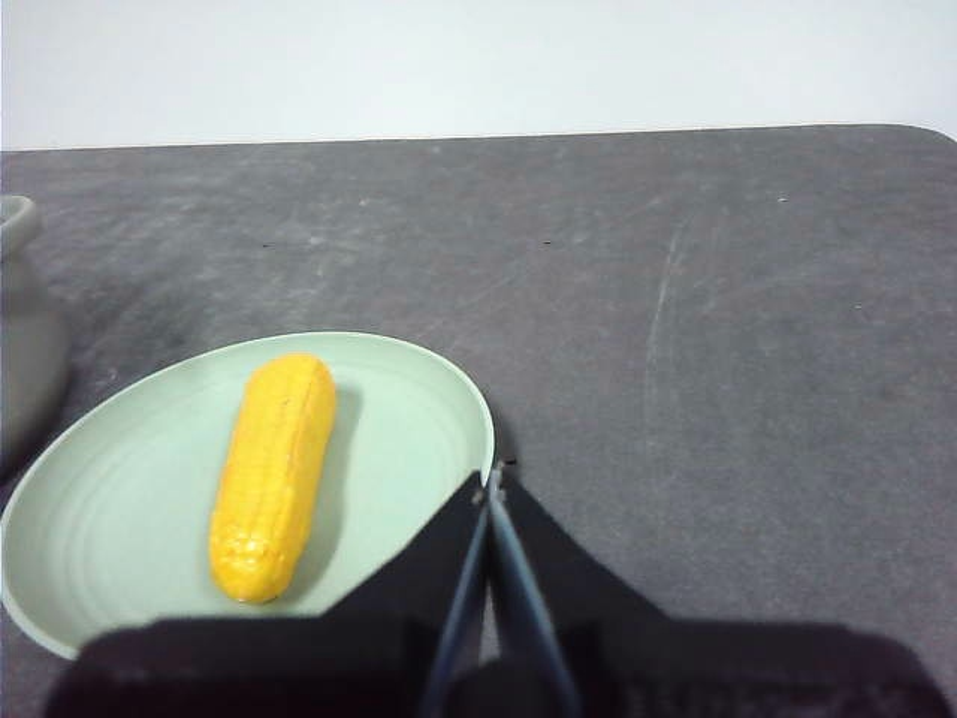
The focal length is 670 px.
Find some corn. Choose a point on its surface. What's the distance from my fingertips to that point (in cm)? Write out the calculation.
Where the fingertips would meet: pixel (490, 487), depth ≈ 13.4 cm
Corn: pixel (260, 524), depth ≈ 24.2 cm
Ahead = object depth − fingertip depth = 24.2 − 13.4 = 10.8 cm
Right of the fingertips ≈ -8.2 cm
Down from the fingertips ≈ 3.4 cm
Distance = √(ahead² + right² + down²) = √(10.8² + (-8.2)² + 3.4²) = 14.0 cm
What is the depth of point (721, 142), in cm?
68.3
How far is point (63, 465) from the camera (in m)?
0.298
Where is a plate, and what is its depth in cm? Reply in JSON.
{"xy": [108, 515], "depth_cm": 29.3}
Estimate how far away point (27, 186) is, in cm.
70.1
